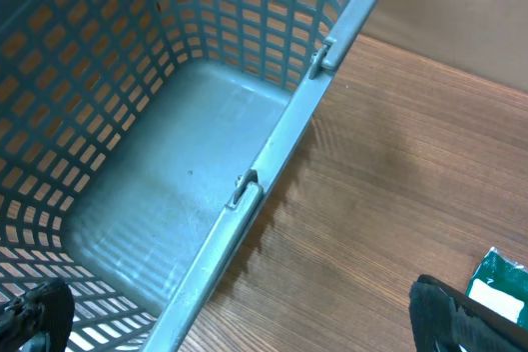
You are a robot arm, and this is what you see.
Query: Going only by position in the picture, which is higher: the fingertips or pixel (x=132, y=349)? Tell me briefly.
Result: In the picture, the fingertips appear higher than pixel (x=132, y=349).
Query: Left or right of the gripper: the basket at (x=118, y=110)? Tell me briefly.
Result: Confirmed: left.
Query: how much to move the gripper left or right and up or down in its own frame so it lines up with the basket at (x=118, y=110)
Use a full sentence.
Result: Move the gripper 17.4 centimeters to the left and 3.8 centimeters down.
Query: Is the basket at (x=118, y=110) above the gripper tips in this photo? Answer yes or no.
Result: Yes.
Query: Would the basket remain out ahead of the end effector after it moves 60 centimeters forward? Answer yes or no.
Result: No.
